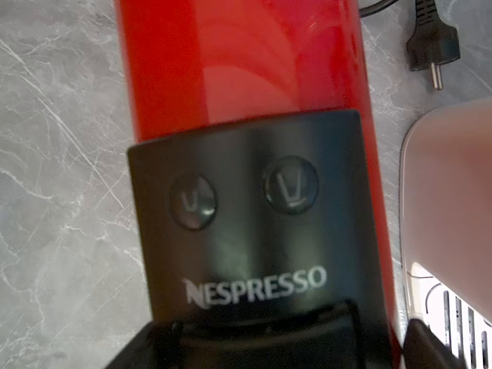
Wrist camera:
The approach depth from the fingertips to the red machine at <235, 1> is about 0.023 m.
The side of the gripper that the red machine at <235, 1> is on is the left.
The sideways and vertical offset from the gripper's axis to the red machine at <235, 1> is 0.012 m left and 0.085 m up.
